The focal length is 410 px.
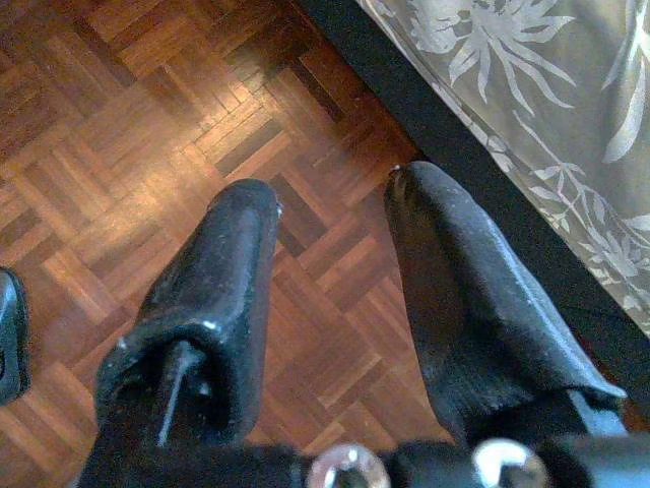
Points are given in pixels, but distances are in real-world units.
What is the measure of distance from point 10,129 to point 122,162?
0.176 metres

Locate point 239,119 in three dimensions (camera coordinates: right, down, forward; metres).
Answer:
(-0.143, -0.208, 0.698)

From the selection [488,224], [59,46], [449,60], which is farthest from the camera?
[59,46]

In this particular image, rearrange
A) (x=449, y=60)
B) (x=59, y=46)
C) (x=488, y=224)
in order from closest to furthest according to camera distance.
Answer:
(x=488, y=224) < (x=449, y=60) < (x=59, y=46)

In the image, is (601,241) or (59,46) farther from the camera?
(59,46)

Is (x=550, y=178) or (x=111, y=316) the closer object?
(x=550, y=178)

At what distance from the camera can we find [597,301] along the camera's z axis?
0.597m

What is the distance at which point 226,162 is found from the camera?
0.696m

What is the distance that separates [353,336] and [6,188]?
625mm

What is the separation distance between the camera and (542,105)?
1.374 ft

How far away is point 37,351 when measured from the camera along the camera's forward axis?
0.651m

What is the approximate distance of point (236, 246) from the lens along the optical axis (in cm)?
6.5

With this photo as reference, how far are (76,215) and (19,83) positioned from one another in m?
0.225

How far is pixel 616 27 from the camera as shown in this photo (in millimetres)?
321

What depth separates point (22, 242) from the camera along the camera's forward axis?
65.1cm

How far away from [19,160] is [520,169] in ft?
2.470

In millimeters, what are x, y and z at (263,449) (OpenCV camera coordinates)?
(-7, 25, 49)

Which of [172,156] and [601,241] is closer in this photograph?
[601,241]

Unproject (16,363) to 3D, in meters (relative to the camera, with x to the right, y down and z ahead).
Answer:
(-0.465, 0.187, 0.619)

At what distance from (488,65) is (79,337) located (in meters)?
0.706

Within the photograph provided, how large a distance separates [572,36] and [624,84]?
61mm

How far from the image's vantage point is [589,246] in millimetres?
522

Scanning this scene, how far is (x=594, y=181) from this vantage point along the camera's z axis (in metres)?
0.442
